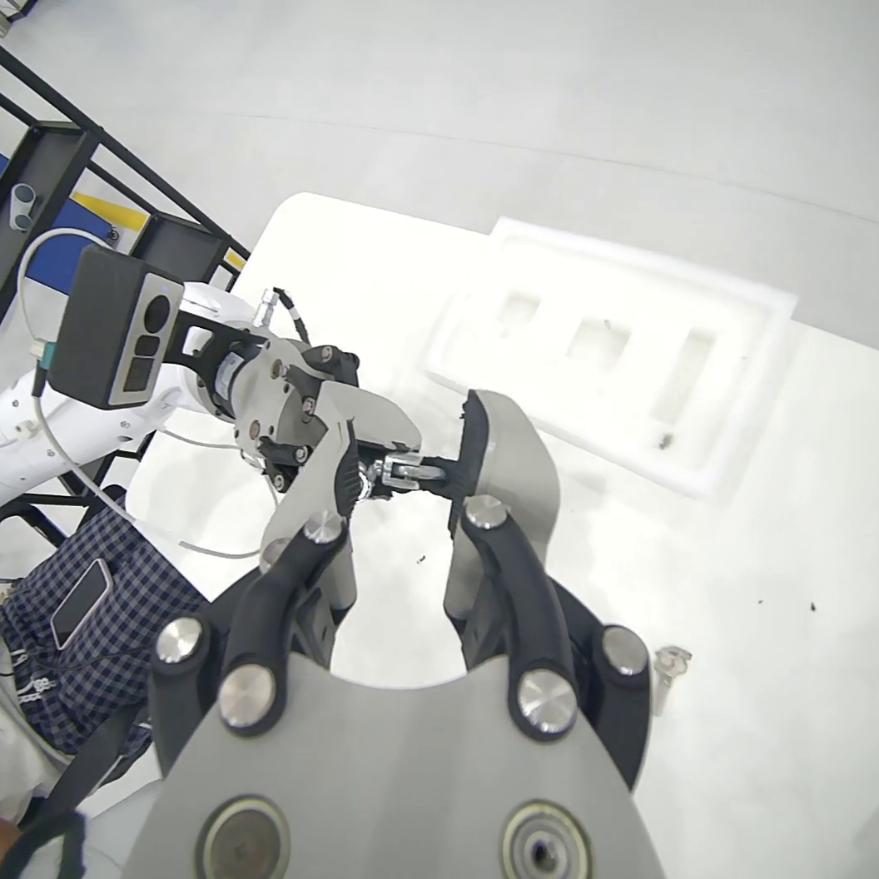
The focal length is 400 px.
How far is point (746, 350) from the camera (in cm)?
35.1
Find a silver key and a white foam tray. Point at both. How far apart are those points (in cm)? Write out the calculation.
Silver key: pixel (670, 660), depth ≈ 35.2 cm
White foam tray: pixel (633, 355), depth ≈ 38.7 cm
Gap across the image ≈ 29.2 cm
Depth gap = 38.7 − 35.2 = 3.5 cm
Total distance = √(gap across the image² + depth gap²) = √(29.2² + 3.5²) = 29.4 cm
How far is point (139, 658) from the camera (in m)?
0.62
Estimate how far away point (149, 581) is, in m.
0.63
